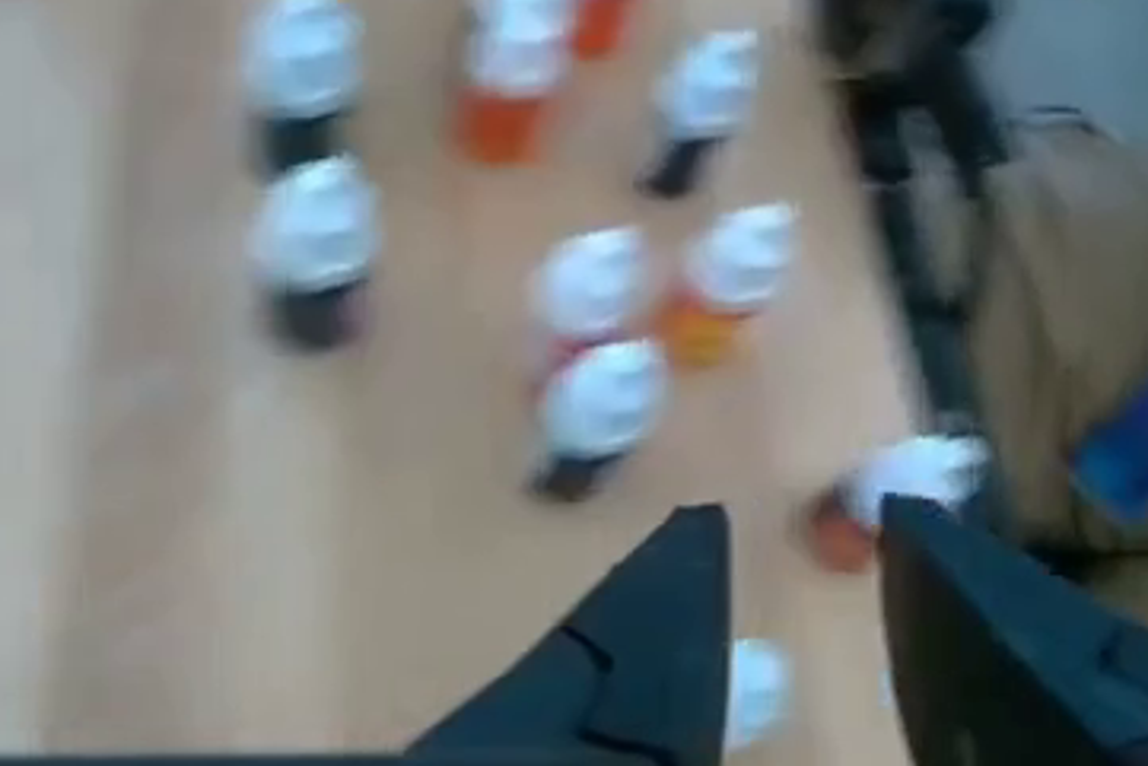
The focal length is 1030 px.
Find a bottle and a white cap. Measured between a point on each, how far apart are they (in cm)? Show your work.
Bottle: pixel (733, 274), depth ≈ 21.2 cm
White cap: pixel (306, 30), depth ≈ 19.4 cm
Difference across the image ≈ 9.3 cm
Depth difference = 21.2 - 19.4 = 1.8 cm
Distance = √(difference across the image² + depth difference²) = √(9.3² + 1.8²) = 9.5 cm
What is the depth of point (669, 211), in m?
0.262
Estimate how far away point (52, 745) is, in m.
0.162
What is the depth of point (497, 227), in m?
0.241
